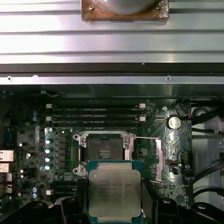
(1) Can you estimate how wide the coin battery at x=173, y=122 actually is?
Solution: 2.4 centimetres
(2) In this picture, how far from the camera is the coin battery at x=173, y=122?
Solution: 29.8 centimetres
